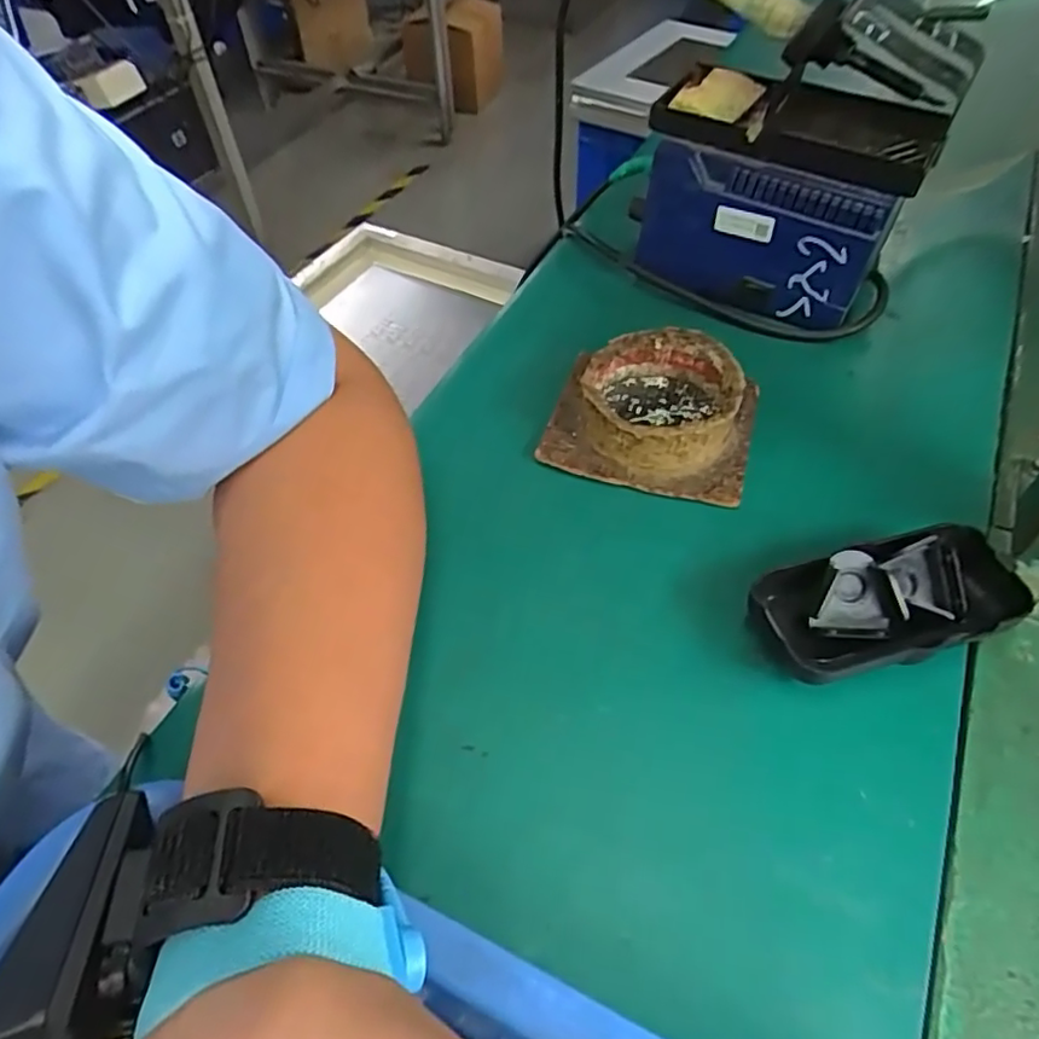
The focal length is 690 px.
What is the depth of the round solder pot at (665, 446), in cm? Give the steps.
Endpoints: (556, 401), (750, 437)
True size: about 10.9 cm
Size in pixels = sqrt((750 - 556)^2 + (437 - 401)^2) = 197 px
Depth = focal length * true size / size in pixels = 690 * 10.9 / 197 = 38.2 cm
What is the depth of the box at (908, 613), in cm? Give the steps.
Endpoints: (766, 651), (1017, 574)
True size: about 11.4 cm
Size in pixels = sqrt((1017 - 766)^2 + (651 - 574)^2) = 263 px
Depth = focal length * true size / size in pixels = 690 * 11.4 / 263 = 29.9 cm
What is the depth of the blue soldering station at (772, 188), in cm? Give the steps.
Endpoints: (649, 125), (949, 125)
True size: about 19.4 cm
Size in pixels = 949 - 649 = 300 px
Depth = focal length * true size / size in pixels = 690 * 19.4 / 300 = 44.6 cm
